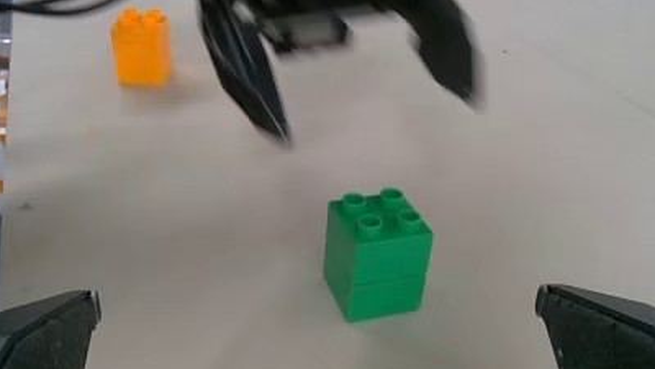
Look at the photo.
Before I do anything, I need to know how wide the orange-yellow cube near (140, 46) is. In mm, please. -> Around 37 millimetres, I'd say.
